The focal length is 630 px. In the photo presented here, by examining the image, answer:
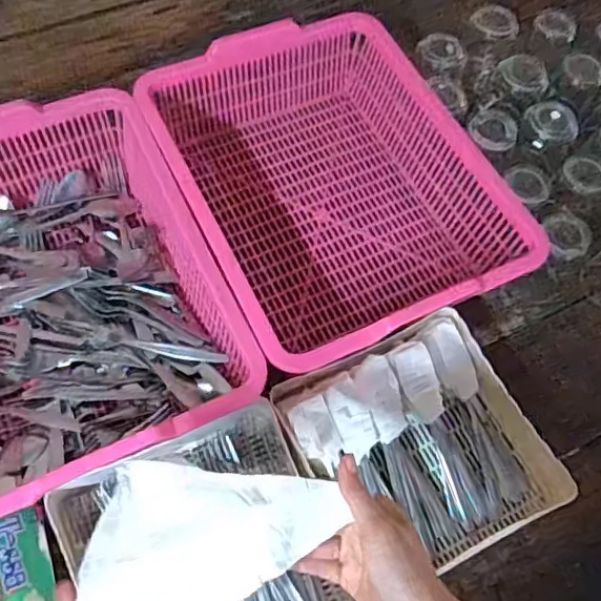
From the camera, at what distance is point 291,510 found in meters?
0.40

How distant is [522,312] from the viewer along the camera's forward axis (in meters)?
0.70

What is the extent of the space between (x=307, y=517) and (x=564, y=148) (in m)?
0.56

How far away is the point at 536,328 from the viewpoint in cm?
70.9

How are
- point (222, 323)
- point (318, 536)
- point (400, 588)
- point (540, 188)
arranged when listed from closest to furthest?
point (400, 588) → point (318, 536) → point (222, 323) → point (540, 188)

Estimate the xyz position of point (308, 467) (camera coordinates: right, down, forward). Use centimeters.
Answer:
(0.7, 14.9, 56.6)

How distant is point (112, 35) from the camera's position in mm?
864

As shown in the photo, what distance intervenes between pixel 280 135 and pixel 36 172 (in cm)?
28.5

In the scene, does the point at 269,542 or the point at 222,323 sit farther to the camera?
the point at 222,323

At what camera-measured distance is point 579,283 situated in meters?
0.69

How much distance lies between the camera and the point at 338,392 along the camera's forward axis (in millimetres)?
591

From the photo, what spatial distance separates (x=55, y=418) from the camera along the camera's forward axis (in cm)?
57.3

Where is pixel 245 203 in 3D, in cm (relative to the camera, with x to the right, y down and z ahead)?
(-6.5, -11.4, 73.3)

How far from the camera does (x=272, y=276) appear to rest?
27.60 inches

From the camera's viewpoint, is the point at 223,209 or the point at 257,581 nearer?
the point at 257,581

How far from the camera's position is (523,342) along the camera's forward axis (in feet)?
2.33

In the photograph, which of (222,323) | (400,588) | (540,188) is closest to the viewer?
(400,588)

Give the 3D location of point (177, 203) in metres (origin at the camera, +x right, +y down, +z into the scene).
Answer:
(-0.123, -0.097, 0.624)

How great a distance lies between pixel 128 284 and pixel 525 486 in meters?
0.45

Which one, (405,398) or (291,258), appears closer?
(405,398)

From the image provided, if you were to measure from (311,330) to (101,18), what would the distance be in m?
0.56

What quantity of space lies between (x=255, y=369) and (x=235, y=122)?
33.7cm

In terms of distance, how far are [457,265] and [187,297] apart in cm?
30.3
